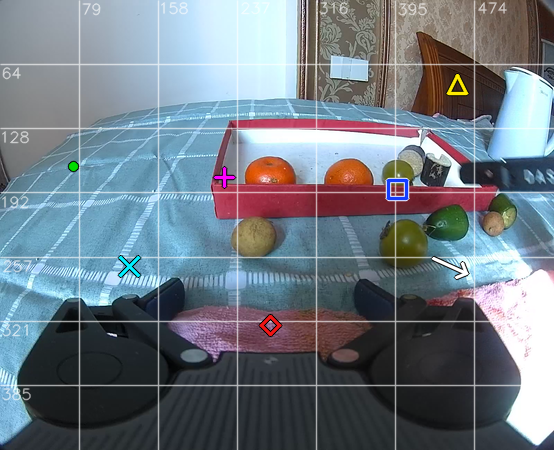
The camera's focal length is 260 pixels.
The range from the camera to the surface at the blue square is 200 millimetres.
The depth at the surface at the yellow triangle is 919 millimetres.
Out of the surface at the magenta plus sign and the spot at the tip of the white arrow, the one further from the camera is the surface at the magenta plus sign.
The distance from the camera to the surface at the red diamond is 117 millimetres.
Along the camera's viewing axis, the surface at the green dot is 321 millimetres out.
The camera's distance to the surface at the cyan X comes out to 166 millimetres.
